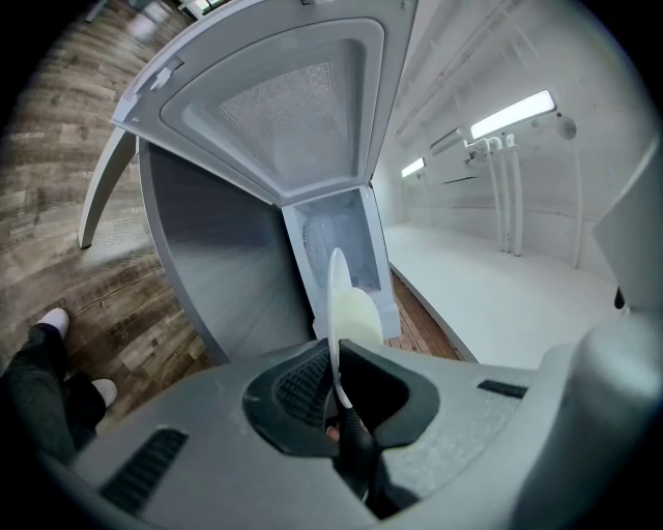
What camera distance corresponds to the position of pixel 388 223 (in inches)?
197.08

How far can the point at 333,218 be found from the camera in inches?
25.41

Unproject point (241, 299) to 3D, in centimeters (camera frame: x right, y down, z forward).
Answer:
(-13.2, 5.3, 20.5)

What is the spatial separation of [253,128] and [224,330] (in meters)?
0.238

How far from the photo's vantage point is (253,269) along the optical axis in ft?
0.821

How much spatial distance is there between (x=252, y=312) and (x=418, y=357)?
0.230 m

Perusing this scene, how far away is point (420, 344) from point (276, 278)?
1048 millimetres

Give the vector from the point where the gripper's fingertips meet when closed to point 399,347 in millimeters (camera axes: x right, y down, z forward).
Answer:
(442, 516, 830)

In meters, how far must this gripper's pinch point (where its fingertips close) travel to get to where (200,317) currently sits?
0.148

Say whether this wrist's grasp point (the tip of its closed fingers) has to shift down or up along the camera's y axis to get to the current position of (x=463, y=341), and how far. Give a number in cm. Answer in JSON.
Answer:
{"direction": "down", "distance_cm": 38.0}

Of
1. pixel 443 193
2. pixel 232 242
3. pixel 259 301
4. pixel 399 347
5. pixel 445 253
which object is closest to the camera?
pixel 232 242

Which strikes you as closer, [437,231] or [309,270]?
[309,270]

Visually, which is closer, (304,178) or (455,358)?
(304,178)

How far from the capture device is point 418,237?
9.379 feet

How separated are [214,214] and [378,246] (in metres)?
0.354

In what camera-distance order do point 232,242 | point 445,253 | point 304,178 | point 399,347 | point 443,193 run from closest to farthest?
point 232,242 < point 304,178 < point 399,347 < point 445,253 < point 443,193

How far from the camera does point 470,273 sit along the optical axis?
3.980 ft

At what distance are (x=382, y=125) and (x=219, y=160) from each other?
21.5 cm

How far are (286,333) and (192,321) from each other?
8.16 inches

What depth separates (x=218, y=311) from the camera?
0.515ft

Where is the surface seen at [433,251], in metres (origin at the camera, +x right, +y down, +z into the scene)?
(1.430, -0.177, 2.001)

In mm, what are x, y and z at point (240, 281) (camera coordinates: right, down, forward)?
(-136, 26, 212)

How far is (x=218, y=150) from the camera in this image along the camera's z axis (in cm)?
13.2

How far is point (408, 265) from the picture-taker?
1801 mm

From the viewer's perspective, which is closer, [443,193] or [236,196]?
[236,196]

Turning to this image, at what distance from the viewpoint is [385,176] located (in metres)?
4.453

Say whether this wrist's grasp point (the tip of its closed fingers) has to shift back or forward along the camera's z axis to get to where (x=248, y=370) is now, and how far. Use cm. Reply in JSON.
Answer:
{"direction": "back", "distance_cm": 5.0}
